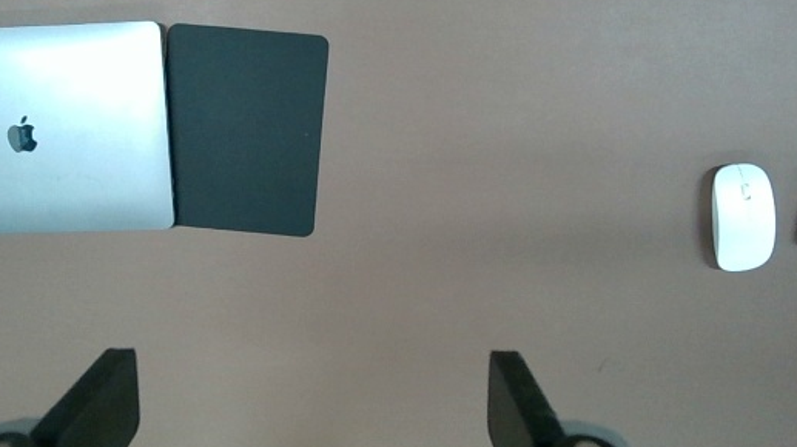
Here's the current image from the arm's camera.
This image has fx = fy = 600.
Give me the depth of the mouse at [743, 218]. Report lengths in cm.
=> 59.5cm
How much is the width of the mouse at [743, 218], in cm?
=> 6.4cm
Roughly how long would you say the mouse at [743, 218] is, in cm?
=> 11.1cm
